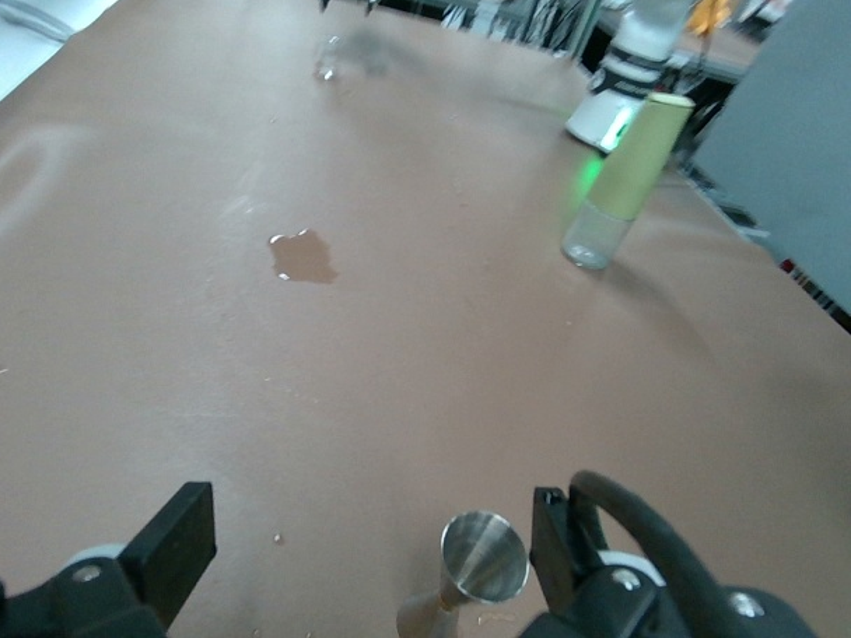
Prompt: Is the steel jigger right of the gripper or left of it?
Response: right

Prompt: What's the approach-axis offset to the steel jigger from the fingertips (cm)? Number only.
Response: 12.9

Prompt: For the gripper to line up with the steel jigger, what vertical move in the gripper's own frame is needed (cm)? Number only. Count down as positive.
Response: 9.1

